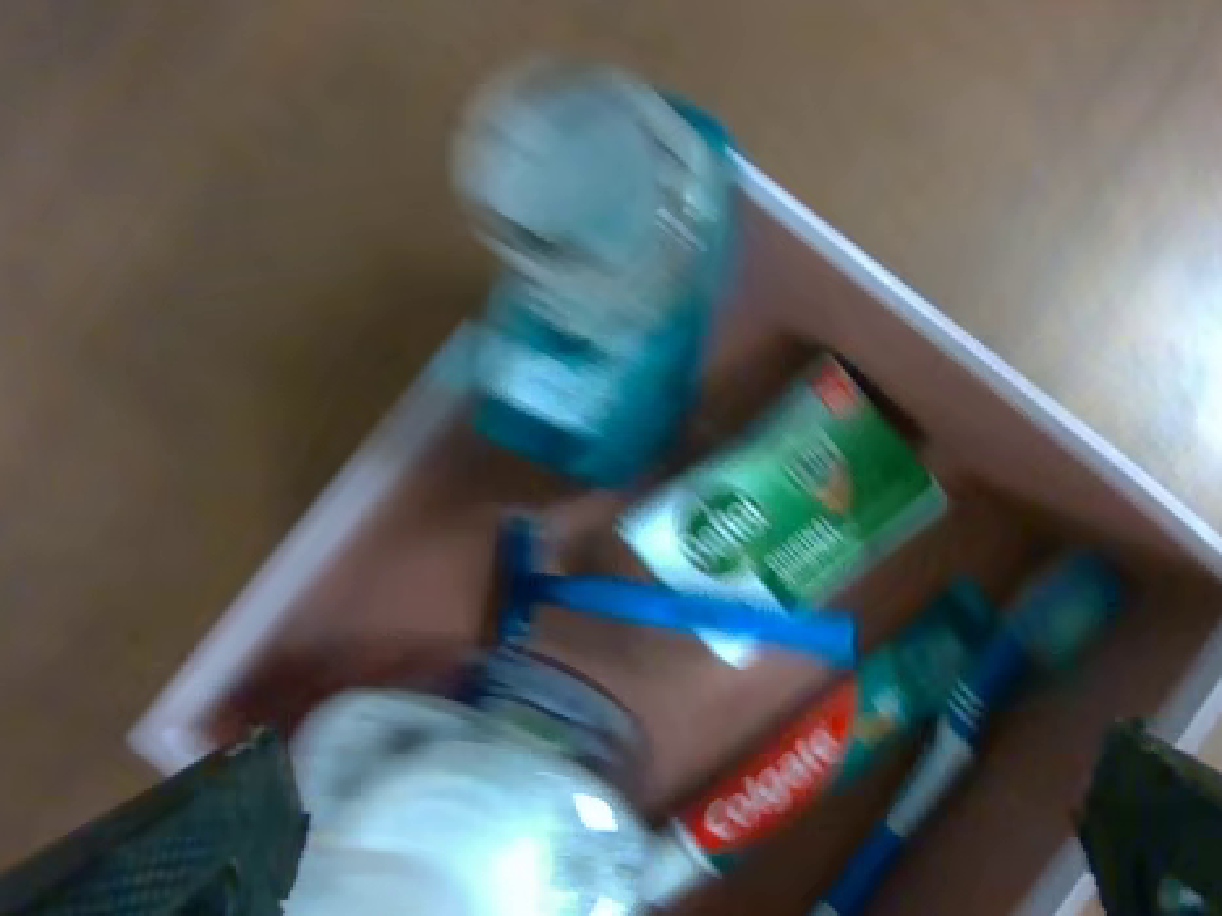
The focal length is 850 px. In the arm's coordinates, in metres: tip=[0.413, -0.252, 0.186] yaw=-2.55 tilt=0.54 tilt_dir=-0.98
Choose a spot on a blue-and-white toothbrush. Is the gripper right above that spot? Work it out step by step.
Blue-and-white toothbrush: pixel (1066, 605)
Going straight down, the gripper lands at: (693, 625)
Error right in the picture ≈ 0.118 m
Error up in the picture ≈ 0.007 m
Picture right, in the arm's axes = (cos(yaw), sin(yaw)) = (cos(-2.55), sin(-2.55)) = (-0.830, -0.558)
Picture up, in the arm's axes = (-sin(yaw), cos(yaw)) = (0.558, -0.830)
Move = error right · picture right + error up · picture up = 0.118 · (-0.830, -0.558) + 0.007 · (0.558, -0.830) = (-0.094, -0.072) m
Target = tip + move = (0.413, -0.252) + (-0.094, -0.072) = (0.319, -0.324) m
Distance to move = √((-0.094)² + (-0.072)²) = 0.118 m
Lined up (within 0.02 m)? 0.118 ≥ 0.02, so no
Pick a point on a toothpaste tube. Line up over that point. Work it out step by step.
Toothpaste tube: pixel (890, 694)
Going straight down, the gripper lands at: (693, 625)
Error right in the picture ≈ 0.063 m
Error up in the picture ≈ -0.022 m
Picture right, in the arm's axes = (cos(yaw), sin(yaw)) = (cos(-2.55), sin(-2.55)) = (-0.830, -0.558)
Picture up, in the arm's axes = (-sin(yaw), cos(yaw)) = (0.558, -0.830)
Move = error right · picture right + error up · picture up = 0.063 · (-0.830, -0.558) + (-0.022) · (0.558, -0.830) = (-0.065, -0.017) m
Target = tip + move = (0.413, -0.252) + (-0.065, -0.017) = (0.348, -0.269) m
Distance to move = √((-0.065)² + (-0.017)²) = 0.067 m
Lined up to begin with (within 0.02 m)? 0.067 ≥ 0.02, so no
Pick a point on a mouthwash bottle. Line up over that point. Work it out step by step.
Mouthwash bottle: pixel (595, 160)
Going straight down, the gripper lands at: (693, 625)
Error right in the picture ≈ -0.014 m
Error up in the picture ≈ 0.077 m
Picture right, in the arm's axes = (cos(yaw), sin(yaw)) = (cos(-2.55), sin(-2.55)) = (-0.830, -0.558)
Picture up, in the arm's axes = (-sin(yaw), cos(yaw)) = (0.558, -0.830)
Move = error right · picture right + error up · picture up = -0.014 · (-0.830, -0.558) + 0.077 · (0.558, -0.830) = (0.055, -0.056) m
Target = tip + move = (0.413, -0.252) + (0.055, -0.056) = (0.468, -0.308) m
Distance to move = √(0.055² + (-0.056)²) = 0.078 m
Lined up to begin with (within 0.02 m)? 0.078 ≥ 0.02, so no
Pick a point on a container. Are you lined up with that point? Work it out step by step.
Container: pixel (1199, 624)
Going straight down, the gripper lands at: (693, 625)
Error right in the picture ≈ 0.131 m
Error up in the picture ≈ 0.006 m
Picture right, in the arm's axes = (cos(yaw), sin(yaw)) = (cos(-2.55), sin(-2.55)) = (-0.830, -0.558)
Picture up, in the arm's axes = (-sin(yaw), cos(yaw)) = (0.558, -0.830)
Move = error right · picture right + error up · picture up = 0.131 · (-0.830, -0.558) + 0.006 · (0.558, -0.830) = (-0.105, -0.078) m
Target = tip + move = (0.413, -0.252) + (-0.105, -0.078) = (0.308, -0.330) m
Distance to move = √((-0.105)² + (-0.078)²) = 0.131 m
Lined up (within 0.02 m)? 0.131 ≥ 0.02, so no
